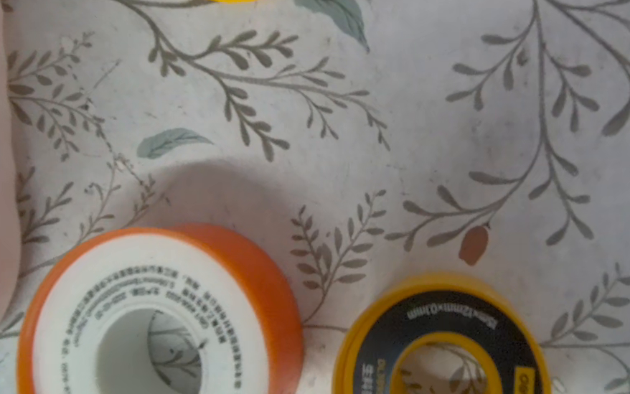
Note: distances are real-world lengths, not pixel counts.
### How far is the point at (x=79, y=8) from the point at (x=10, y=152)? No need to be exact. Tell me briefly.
That's roughly 5cm.

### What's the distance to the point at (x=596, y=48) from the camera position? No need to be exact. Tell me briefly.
Around 12cm.

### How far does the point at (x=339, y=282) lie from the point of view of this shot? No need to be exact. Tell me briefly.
It's 15cm away.

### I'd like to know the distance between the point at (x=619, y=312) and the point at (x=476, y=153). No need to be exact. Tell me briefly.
Somewhere around 6cm.

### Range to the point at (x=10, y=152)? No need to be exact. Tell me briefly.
17cm, roughly.

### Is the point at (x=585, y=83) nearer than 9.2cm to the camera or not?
No

